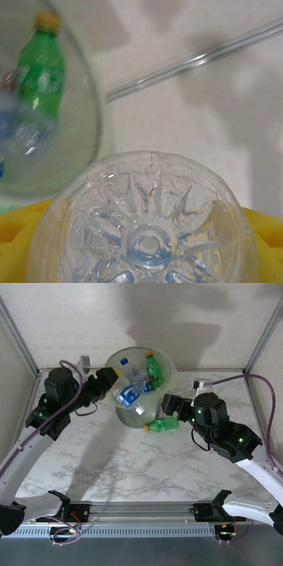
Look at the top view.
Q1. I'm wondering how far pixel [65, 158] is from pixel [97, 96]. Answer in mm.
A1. 104

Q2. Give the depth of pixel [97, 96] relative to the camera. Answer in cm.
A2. 34.3

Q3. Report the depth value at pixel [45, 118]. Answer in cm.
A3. 31.2

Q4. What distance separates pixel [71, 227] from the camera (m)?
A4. 0.072

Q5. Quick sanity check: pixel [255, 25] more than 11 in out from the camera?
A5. Yes

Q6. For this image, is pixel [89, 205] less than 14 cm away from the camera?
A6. Yes

